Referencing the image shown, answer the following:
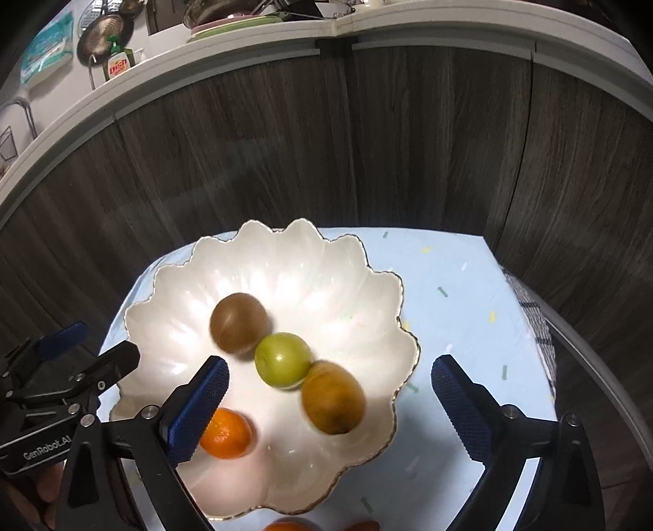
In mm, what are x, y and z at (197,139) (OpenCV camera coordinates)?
(-228, -228, 376)

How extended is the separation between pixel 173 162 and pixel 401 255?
411 millimetres

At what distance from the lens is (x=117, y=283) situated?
0.416 m

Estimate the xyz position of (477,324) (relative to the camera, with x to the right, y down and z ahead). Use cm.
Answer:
(15.5, 5.8, 22.6)

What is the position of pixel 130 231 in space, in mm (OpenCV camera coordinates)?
(-379, -73, 387)

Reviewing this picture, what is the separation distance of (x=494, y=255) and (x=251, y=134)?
0.470m

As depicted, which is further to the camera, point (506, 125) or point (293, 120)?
point (293, 120)

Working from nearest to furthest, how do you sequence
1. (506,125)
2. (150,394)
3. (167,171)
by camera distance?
(150,394) → (506,125) → (167,171)

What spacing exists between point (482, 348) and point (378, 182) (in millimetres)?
417

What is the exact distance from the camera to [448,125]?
0.305 meters

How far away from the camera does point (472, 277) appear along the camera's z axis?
267mm

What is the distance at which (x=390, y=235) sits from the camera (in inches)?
13.53

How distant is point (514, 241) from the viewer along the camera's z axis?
0.293 m

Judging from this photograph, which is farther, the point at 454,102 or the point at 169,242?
the point at 169,242

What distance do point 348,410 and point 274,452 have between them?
0.076 m

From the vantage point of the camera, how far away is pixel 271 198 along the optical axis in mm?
528

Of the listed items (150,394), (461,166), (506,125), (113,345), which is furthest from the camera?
(461,166)

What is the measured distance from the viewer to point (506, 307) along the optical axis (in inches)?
8.91

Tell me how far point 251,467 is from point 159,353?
0.508 feet

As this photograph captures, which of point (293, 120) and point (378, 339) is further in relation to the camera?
point (293, 120)

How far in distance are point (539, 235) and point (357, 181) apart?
0.440 meters

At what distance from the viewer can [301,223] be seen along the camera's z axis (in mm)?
268

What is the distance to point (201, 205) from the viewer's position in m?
0.452
